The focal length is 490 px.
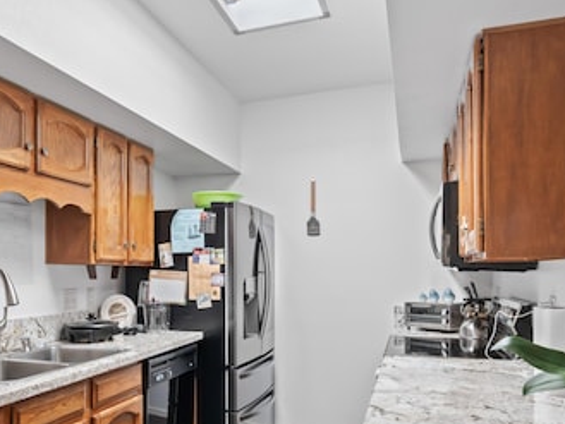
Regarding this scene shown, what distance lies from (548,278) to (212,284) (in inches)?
70.2

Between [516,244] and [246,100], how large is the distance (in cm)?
269

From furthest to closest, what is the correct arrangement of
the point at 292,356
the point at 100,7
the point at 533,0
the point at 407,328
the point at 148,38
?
the point at 292,356 > the point at 407,328 > the point at 148,38 > the point at 100,7 > the point at 533,0

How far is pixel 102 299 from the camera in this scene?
3003 millimetres

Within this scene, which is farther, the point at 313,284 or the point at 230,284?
the point at 313,284

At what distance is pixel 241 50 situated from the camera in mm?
3072

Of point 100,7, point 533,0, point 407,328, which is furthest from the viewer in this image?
point 407,328

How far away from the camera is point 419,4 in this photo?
1.68 metres

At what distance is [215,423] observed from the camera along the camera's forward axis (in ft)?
9.43

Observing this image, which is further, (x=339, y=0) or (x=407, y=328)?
(x=407, y=328)

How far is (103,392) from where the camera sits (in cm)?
199

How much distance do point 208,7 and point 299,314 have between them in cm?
220

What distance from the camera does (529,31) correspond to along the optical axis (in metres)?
1.77

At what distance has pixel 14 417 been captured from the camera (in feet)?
4.97

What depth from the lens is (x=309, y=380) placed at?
3.61 metres

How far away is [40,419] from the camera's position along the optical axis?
5.31ft

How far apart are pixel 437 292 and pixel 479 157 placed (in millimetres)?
1888

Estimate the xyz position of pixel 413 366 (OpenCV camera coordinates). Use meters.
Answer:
(0.51, 0.62, 1.92)

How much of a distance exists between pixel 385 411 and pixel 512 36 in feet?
4.33

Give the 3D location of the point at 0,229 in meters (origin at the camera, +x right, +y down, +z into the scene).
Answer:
(-1.36, 0.09, 2.26)

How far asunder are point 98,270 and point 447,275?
2.40m

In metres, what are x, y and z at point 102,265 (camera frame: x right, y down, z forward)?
(-1.08, 0.32, 2.80)

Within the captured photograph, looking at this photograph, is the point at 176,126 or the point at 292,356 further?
the point at 292,356
